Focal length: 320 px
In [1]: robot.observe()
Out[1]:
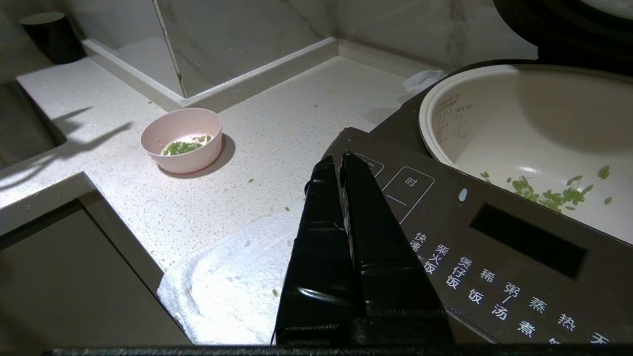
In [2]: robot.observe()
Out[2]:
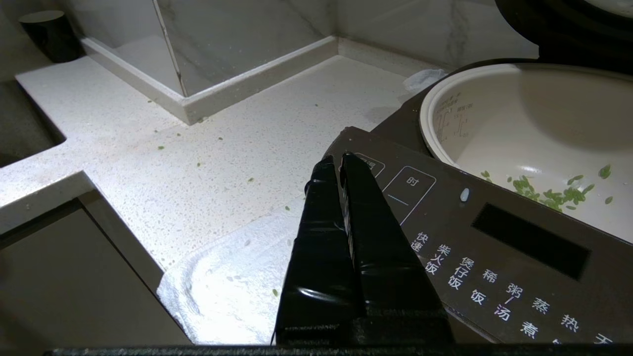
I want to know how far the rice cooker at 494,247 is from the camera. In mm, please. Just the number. 136
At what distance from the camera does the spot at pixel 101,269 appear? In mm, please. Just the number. 599
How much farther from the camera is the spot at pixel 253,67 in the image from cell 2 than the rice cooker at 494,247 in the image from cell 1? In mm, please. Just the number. 487
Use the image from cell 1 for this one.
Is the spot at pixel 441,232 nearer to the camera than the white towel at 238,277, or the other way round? spot at pixel 441,232
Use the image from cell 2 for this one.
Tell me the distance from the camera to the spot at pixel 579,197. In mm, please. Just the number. 338
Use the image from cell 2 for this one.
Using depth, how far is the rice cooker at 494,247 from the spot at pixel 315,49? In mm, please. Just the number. 664
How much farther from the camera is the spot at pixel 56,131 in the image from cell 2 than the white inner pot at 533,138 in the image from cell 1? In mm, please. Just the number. 242
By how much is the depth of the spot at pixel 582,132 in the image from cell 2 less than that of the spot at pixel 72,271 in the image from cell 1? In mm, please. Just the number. 235
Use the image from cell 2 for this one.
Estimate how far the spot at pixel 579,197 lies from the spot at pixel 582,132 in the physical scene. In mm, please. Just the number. 69
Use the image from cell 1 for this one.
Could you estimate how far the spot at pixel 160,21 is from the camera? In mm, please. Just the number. 465
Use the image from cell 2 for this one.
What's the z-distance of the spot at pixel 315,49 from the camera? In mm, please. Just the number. 710
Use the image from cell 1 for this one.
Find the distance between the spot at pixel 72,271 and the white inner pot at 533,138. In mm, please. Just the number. 735
